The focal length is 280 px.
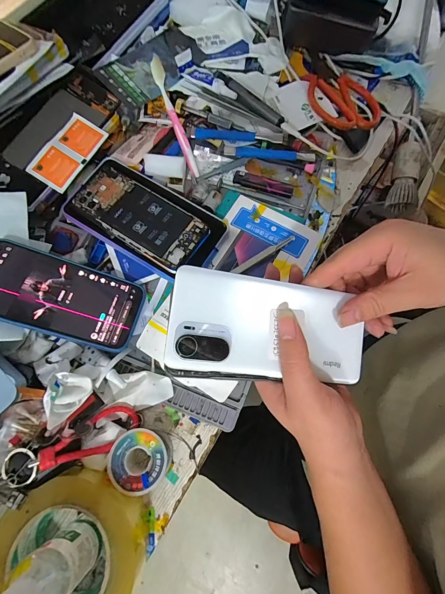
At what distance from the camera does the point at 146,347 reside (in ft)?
1.029

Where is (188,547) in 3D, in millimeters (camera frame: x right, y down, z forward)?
(-106, 783, 892)

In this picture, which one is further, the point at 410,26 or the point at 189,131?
the point at 410,26

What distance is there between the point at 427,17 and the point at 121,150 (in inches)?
20.78

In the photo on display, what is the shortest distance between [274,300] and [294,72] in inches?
15.56

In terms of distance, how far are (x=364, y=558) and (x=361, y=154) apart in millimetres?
454

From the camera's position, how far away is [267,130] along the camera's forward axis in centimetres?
39.7

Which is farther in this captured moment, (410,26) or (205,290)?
(410,26)

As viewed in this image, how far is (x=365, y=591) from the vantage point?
20.2 centimetres

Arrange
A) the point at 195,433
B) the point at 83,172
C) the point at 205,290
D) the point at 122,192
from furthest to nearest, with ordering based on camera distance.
the point at 83,172
the point at 122,192
the point at 195,433
the point at 205,290

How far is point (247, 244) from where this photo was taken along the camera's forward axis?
35.0 centimetres

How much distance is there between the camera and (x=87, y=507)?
24.1 centimetres

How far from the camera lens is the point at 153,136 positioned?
39.1 centimetres

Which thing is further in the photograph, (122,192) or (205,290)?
(122,192)

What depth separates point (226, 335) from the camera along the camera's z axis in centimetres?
21.2

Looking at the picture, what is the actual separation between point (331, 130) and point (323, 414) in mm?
393

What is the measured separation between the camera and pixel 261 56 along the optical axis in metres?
0.426

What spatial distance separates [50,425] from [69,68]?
41.1 centimetres

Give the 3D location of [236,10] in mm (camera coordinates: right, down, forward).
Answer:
(21, -442, 439)

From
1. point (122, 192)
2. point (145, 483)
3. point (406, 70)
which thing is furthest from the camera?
point (406, 70)

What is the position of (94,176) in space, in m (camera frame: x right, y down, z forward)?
(-0.156, -0.147, 0.349)

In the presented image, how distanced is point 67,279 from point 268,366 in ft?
0.764

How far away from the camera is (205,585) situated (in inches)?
32.91
